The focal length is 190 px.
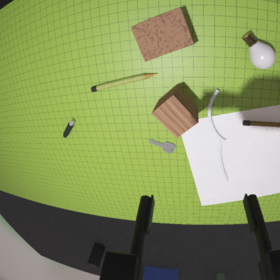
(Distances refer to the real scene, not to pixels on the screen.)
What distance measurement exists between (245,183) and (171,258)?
253.8 cm

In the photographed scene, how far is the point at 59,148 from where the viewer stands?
1.430 ft

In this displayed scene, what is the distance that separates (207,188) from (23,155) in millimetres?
519

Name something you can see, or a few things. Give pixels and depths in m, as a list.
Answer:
- box (162, 34): 0.227 m
- key (165, 146): 0.351 m
- pen (121, 81): 0.299 m
- bulb (259, 52): 0.194 m
- block (176, 111): 0.251 m
- pencil (271, 124): 0.263 m

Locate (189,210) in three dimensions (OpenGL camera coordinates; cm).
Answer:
(11.8, -18.1, -44.2)

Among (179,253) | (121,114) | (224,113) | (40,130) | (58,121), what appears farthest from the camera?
(179,253)

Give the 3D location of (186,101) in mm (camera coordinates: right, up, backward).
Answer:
(67, 57, -267)

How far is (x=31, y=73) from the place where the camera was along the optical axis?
0.348 meters

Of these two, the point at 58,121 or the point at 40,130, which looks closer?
the point at 58,121

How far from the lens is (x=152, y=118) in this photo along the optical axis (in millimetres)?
331

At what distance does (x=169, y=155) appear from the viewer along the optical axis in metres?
0.363

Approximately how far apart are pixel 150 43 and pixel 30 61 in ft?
0.873

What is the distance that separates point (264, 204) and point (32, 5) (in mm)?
681

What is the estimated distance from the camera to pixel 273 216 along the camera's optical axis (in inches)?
15.40

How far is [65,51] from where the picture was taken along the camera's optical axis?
30.5 centimetres

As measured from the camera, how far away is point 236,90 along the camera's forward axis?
0.863ft

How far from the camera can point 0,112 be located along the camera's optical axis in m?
0.441

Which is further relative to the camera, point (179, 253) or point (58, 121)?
point (179, 253)
